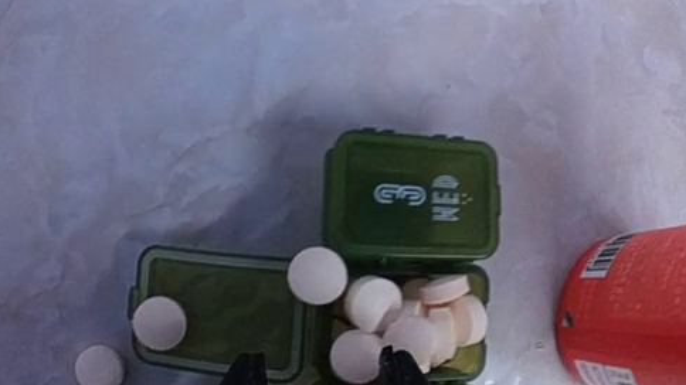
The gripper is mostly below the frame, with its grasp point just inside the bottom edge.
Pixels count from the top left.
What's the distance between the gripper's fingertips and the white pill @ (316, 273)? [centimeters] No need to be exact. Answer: 2 centimeters.
